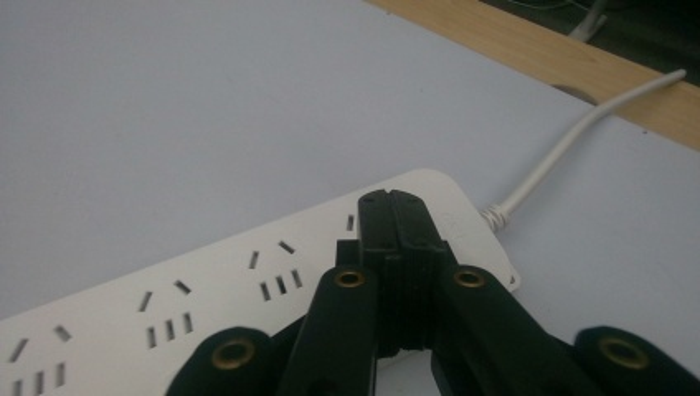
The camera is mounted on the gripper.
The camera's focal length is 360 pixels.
(1) Depth to the spot at <405, 297>, please.
Solution: 7.4cm.
(2) Compare the spot at <405, 235> with the spot at <164, 65>: which one is closer to the camera?
Solution: The spot at <405, 235>.
(3) Is the spot at <497, 141> nearer than 34cm to the camera or not? Write 1 for yes and 0 for no.
Solution: 1
(4) Please report the distance between the lens and the spot at <121, 324>.
Solution: 12.9cm.
(5) Judging from the image, how far is the spot at <595, 116> from the spot at <164, 65>?
Solution: 29.3cm.
